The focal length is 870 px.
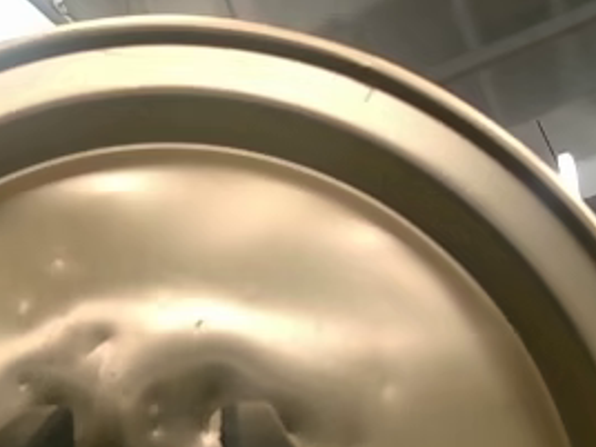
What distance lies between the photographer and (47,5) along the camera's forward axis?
158.5 cm

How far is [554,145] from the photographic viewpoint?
2587 mm

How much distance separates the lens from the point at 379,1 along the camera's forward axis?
5.552 ft

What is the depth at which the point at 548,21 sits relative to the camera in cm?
180.8

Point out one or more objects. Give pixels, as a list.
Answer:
- gold lid [165,341]
